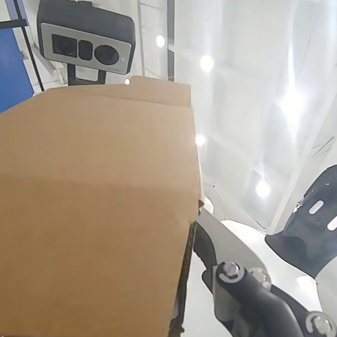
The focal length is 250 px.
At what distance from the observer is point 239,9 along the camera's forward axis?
4.457 m

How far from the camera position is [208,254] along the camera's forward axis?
0.094 meters

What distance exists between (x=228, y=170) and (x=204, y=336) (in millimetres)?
5336

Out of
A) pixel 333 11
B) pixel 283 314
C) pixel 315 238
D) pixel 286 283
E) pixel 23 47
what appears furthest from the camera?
pixel 333 11

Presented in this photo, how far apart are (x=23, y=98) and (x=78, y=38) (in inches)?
118.85

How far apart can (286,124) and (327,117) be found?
70.9cm

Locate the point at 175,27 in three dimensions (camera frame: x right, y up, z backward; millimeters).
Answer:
(153, 2898, -5490)

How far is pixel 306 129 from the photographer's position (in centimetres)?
440.1

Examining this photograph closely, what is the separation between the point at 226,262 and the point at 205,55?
5.637 metres

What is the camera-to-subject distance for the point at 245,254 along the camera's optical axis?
0.293ft

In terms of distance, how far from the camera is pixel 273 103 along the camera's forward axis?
4.584m

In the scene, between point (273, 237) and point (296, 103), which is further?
point (296, 103)

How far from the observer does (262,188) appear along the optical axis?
198.21 inches

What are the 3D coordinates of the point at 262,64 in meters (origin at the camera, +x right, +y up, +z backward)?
(1.674, 1.868, -4.463)

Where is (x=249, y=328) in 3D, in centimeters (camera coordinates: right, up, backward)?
(2.5, -5.0, -6.9)

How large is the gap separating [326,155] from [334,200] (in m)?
4.467

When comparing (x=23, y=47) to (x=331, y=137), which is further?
(x=331, y=137)

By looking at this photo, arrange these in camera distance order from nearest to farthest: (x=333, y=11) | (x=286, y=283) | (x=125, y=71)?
(x=125, y=71)
(x=286, y=283)
(x=333, y=11)

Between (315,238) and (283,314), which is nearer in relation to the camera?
(283,314)

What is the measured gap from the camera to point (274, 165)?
4.909 meters

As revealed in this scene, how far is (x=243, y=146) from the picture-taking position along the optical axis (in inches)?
202.21

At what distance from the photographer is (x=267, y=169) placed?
5.030 meters

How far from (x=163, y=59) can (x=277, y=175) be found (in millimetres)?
3603
